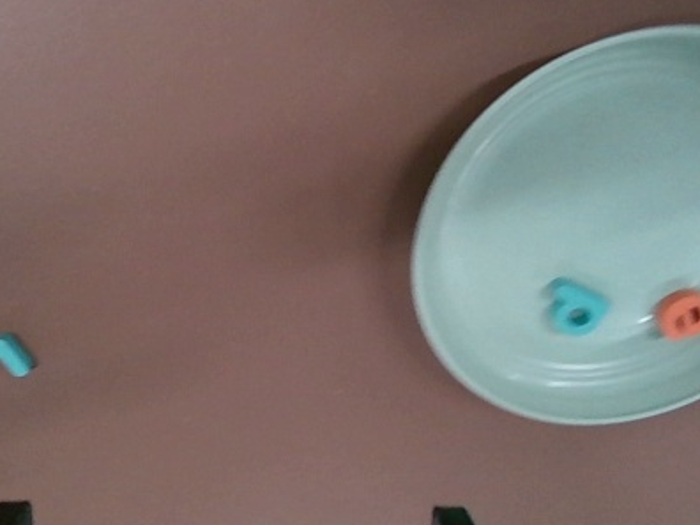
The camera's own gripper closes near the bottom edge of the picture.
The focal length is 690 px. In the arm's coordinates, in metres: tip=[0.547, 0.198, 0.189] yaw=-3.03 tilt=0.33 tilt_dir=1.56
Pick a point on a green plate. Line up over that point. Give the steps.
Green plate: at (665, 159)
Going straight down, the gripper lands at: (272, 225)
Gap right in the picture ~ 0.182 m
Gap up in the picture ~ 0.035 m
Picture right, in the arm's axes = (cos(yaw), sin(yaw)) = (cos(-3.03), sin(-3.03)) = (-0.994, -0.111)
Picture up, in the arm's axes = (-sin(yaw), cos(yaw)) = (0.111, -0.994)
Move = gap right * picture right + gap up * picture up = 0.182 * (-0.994, -0.111) + 0.035 * (0.111, -0.994) = (-0.177, -0.055) m
Goal = tip + move = (0.547, 0.198) + (-0.177, -0.055) = (0.370, 0.143) m
Length of the move = sqrt((-0.177)**2 + (-0.055)**2) = 0.185 m
Lined up already (within 0.02 m)? 0.185 >= 0.02, so no
